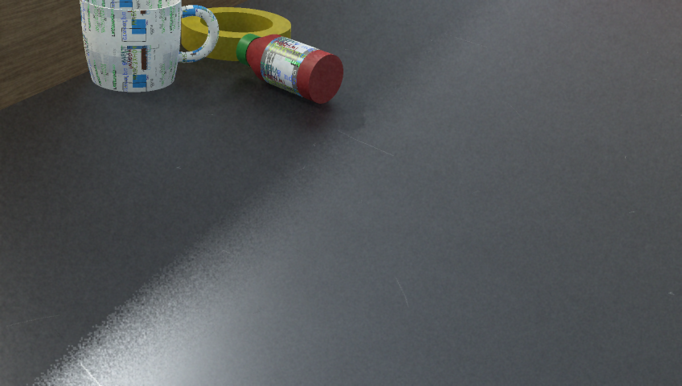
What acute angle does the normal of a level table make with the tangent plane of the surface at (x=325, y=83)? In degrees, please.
0

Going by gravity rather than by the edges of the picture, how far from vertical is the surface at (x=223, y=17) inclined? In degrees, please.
0

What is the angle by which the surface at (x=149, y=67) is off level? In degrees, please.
83

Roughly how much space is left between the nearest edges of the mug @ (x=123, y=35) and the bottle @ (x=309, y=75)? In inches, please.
0.8

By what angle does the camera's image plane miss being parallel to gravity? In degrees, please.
27

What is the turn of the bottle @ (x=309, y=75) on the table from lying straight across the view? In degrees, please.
42

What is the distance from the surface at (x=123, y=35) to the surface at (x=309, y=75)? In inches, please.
6.3

